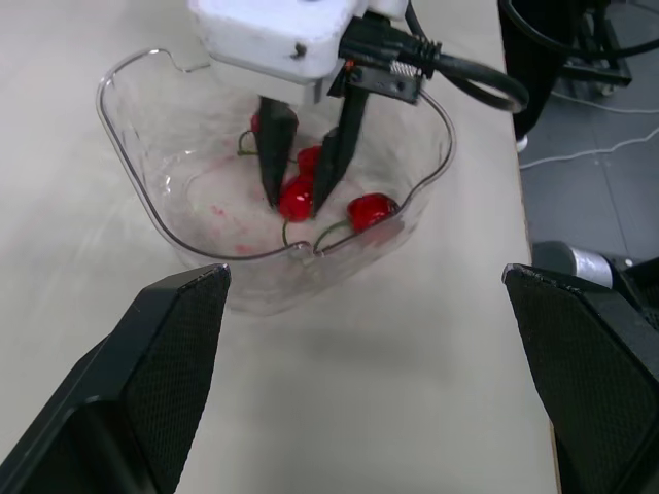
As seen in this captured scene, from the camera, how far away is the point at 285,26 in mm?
112

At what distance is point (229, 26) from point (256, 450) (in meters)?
0.164

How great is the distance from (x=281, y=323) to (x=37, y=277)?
0.132 m

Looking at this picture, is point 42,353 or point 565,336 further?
point 42,353

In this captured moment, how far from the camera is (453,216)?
266mm

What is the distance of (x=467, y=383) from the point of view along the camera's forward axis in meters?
0.208

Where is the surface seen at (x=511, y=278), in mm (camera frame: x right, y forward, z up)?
(43, 100, -7)

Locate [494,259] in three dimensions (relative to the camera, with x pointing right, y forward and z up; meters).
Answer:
(0.098, 0.252, -0.007)

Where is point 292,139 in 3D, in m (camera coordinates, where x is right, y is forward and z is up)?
(-0.023, 0.232, 0.061)

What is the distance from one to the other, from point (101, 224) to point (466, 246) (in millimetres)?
218

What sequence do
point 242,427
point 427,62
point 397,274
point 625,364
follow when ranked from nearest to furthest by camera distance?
point 625,364, point 427,62, point 242,427, point 397,274

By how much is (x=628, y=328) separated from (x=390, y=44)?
100mm

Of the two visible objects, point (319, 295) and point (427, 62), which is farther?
point (319, 295)

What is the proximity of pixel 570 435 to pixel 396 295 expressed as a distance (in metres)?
0.157

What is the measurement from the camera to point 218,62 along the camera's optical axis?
125 mm

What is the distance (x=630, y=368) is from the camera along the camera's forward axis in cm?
6.1

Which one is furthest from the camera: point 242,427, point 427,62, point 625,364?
point 242,427

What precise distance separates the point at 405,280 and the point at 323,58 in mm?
147

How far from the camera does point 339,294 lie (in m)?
0.228

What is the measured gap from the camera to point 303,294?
0.738ft

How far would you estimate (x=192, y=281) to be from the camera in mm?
82

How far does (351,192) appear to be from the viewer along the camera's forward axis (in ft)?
0.881

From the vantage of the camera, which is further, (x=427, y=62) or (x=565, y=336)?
(x=427, y=62)
